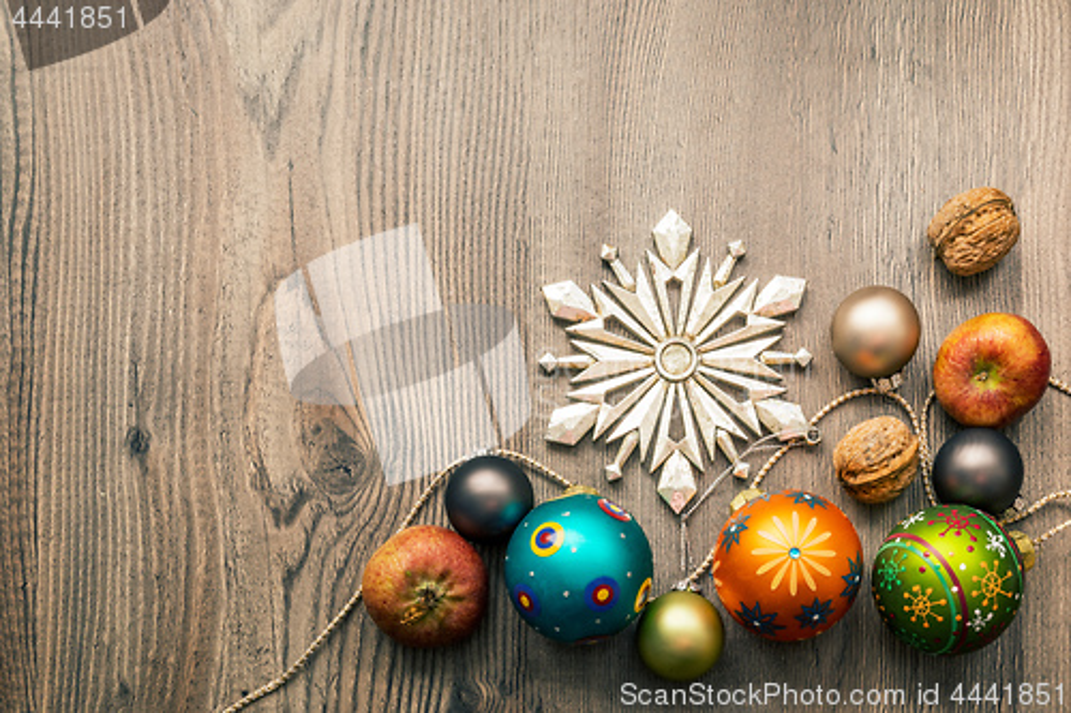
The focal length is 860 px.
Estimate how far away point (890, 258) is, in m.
0.449
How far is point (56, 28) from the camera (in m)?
0.453
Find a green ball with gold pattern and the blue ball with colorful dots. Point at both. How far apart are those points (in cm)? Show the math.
Green ball with gold pattern: pixel (949, 579), depth: about 37.8 cm
Blue ball with colorful dots: pixel (579, 568), depth: about 37.2 cm
Gap in the image plane: about 16.4 cm
Depth gap = 37.8 - 37.2 = 0.6 cm
Distance = sqrt(gap in the image plane^2 + depth gap^2) = sqrt(16.4^2 + 0.6^2) = 16.4 cm
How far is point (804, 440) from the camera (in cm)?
43.9
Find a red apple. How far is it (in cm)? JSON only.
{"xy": [425, 587], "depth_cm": 39.5}
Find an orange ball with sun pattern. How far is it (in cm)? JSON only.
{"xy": [787, 566], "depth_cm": 37.9}
